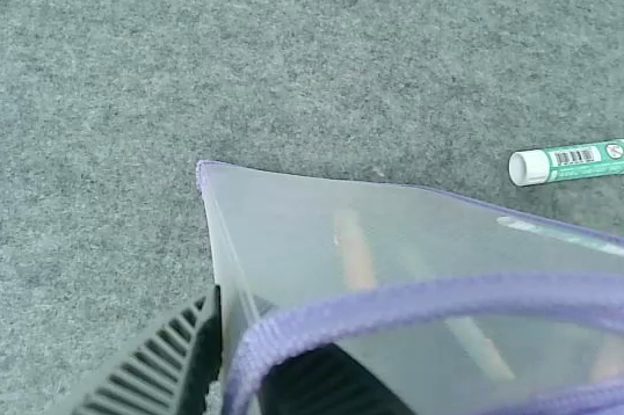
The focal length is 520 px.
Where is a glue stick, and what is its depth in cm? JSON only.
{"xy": [606, 158], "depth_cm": 29.5}
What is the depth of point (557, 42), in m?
0.339
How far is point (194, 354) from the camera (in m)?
0.110
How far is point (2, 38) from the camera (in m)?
0.327
